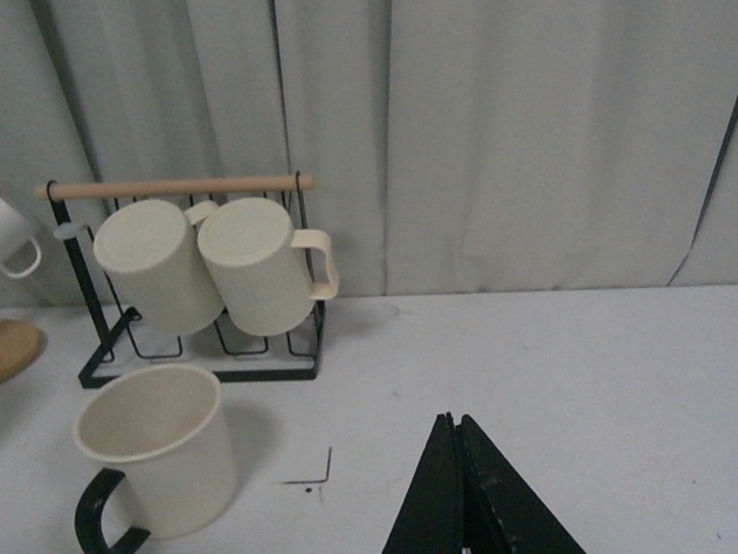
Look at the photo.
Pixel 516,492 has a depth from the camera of 7 cm.
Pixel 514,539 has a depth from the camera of 7 cm.
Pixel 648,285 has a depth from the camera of 61 cm.
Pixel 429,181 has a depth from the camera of 54 cm.
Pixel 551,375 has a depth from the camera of 50 cm.
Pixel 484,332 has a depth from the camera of 56 cm.
